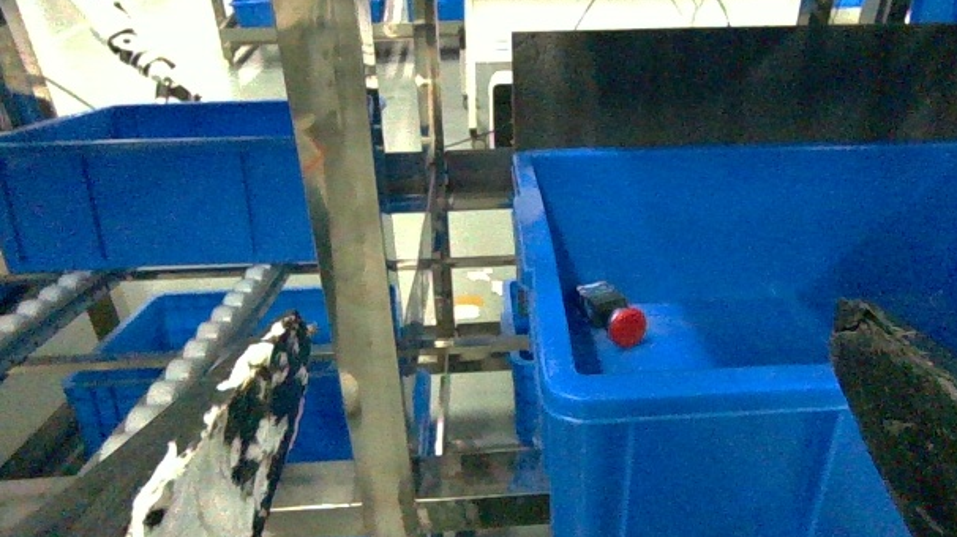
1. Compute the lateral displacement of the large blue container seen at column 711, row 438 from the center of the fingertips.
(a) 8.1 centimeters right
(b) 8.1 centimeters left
a
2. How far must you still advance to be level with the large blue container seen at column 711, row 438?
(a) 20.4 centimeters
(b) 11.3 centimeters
b
